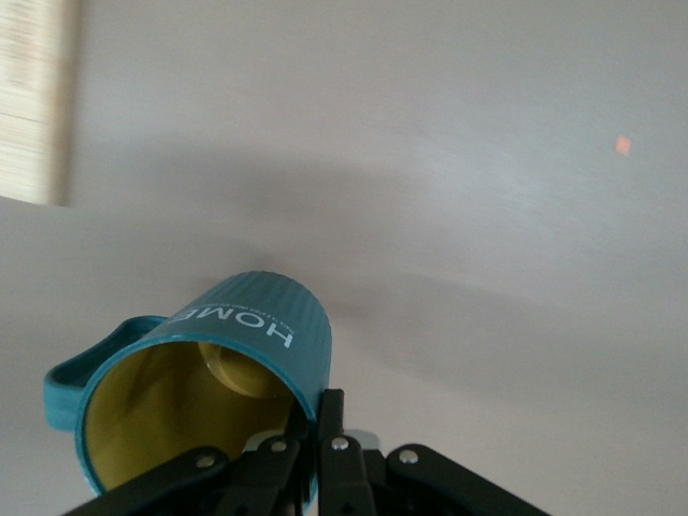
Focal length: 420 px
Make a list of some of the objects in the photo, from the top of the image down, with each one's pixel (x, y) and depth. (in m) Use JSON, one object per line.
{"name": "light wooden board", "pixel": [38, 38], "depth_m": 0.297}
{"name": "small orange square", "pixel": [624, 145], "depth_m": 0.290}

